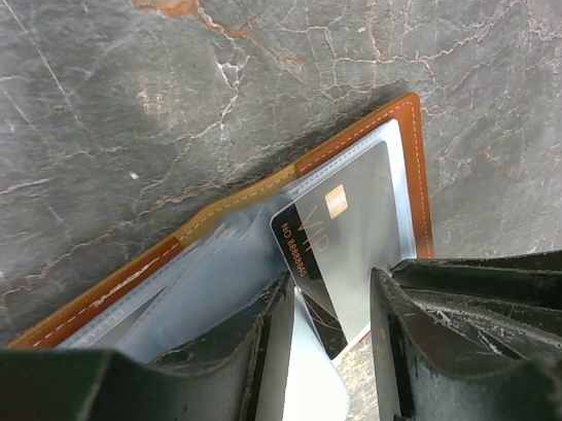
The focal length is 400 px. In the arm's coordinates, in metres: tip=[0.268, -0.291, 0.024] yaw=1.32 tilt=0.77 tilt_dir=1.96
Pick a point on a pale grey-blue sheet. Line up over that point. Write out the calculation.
Pale grey-blue sheet: pixel (304, 393)
Where the gripper would land: (324, 279)
Error right in the picture ≈ -0.015 m
Error up in the picture ≈ -0.044 m
Picture right, in the arm's axes = (cos(yaw), sin(yaw)) = (cos(1.32), sin(1.32)) = (0.248, 0.969)
Picture up, in the arm's axes = (-sin(yaw), cos(yaw)) = (-0.969, 0.248)
Move = error right * picture right + error up * picture up = -0.015 * (0.248, 0.969) + (-0.044) * (-0.969, 0.248) = (0.039, -0.025) m
New position = tip + move = (0.268, -0.291) + (0.039, -0.025) = (0.307, -0.316) m
Distance to move = sqrt(0.039^2 + (-0.025)^2) = 0.046 m
Lined up before moving (within 0.02 m)? 0.046 >= 0.02, so no
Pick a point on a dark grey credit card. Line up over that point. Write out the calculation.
Dark grey credit card: pixel (345, 223)
Where the gripper would land: (324, 279)
Error right in the picture ≈ 0.010 m
Error up in the picture ≈ 0.020 m
Picture right, in the arm's axes = (cos(yaw), sin(yaw)) = (cos(1.32), sin(1.32)) = (0.248, 0.969)
Picture up, in the arm's axes = (-sin(yaw), cos(yaw)) = (-0.969, 0.248)
Move = error right * picture right + error up * picture up = 0.010 * (0.248, 0.969) + 0.020 * (-0.969, 0.248) = (-0.017, 0.015) m
New position = tip + move = (0.268, -0.291) + (-0.017, 0.015) = (0.251, -0.276) m
Distance to move = sqrt((-0.017)^2 + 0.015^2) = 0.023 m
Lined up before moving (within 0.02 m)? 0.023 >= 0.02, so no
